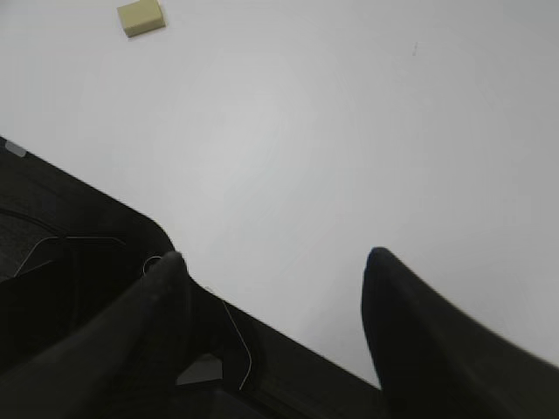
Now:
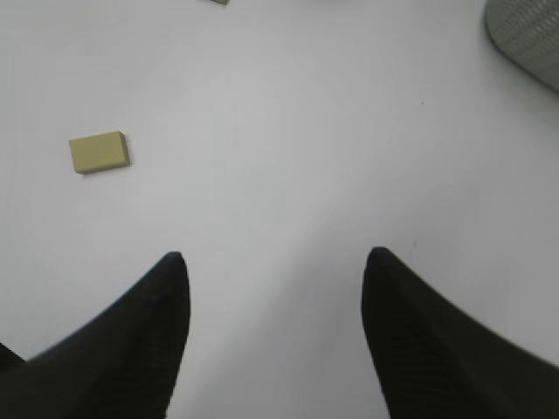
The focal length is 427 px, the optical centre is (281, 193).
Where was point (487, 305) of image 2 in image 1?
[488, 91]
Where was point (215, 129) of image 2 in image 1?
out of view
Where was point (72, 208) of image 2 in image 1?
[122, 64]
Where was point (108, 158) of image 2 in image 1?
[148, 16]
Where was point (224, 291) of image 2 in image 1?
[256, 111]
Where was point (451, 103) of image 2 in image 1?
out of view
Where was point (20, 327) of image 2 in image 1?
[88, 160]
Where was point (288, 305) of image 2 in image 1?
[312, 114]
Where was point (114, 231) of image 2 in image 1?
[158, 77]
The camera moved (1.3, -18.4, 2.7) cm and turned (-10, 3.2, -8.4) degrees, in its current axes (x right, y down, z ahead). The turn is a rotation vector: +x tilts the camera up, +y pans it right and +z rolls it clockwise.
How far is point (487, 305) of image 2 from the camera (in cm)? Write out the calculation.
Match in image 1: (488, 91)
Lens distortion: small
Corrected for the turn = (488, 91) rotated by (10, -3.2, 8.4) degrees = (488, 44)
Parallax in y = 44 − 305 = -261 px
Pixels from centre = 44 − 193 = -149 px
Depth = (focal length × move down − pixels from centre × move ahead) / parallax = (427 × (-18.4) − (-149) × 2.7) / (-261) = (-7856.8 − (-402.3)) / (-261) = -7454.5 / (-261) = 28.6 cm
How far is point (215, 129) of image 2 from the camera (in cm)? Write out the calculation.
Match in image 1: out of view, so can't triangulate
Depth ≈ 28.6 cm
